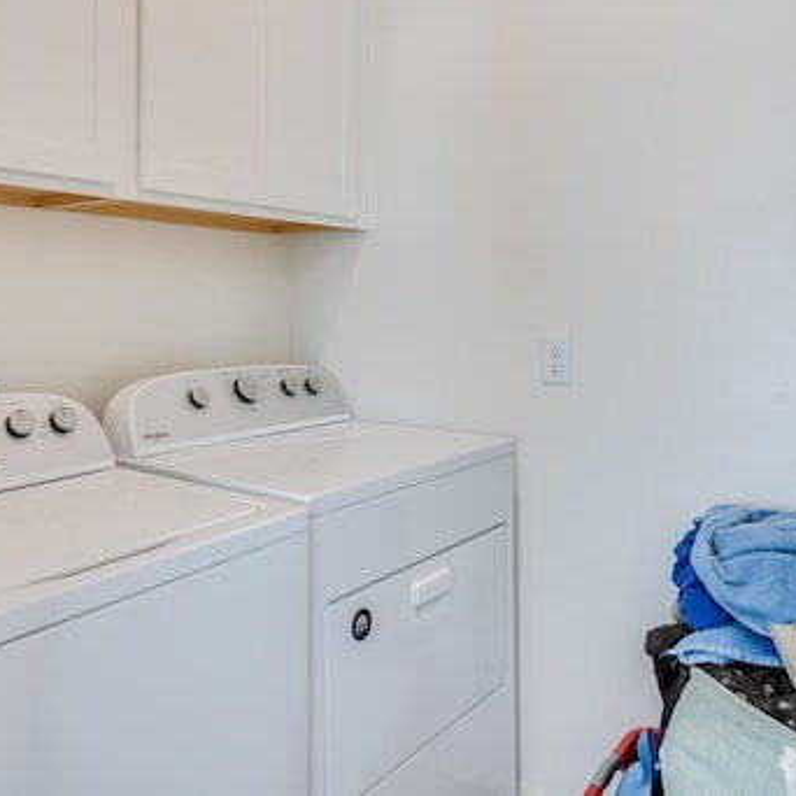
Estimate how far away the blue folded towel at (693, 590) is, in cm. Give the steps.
Endpoints: (692, 524), (725, 625)
Physical size ~ 19.6 cm
Size in pixels = sqrt((725 - 692)**2 + (625 - 524)**2) = 106 px
Focal length ~ 700 px
Distance = focal length * physical size / size in pixels = 700 * 19.6 / 106 = 129.4 cm
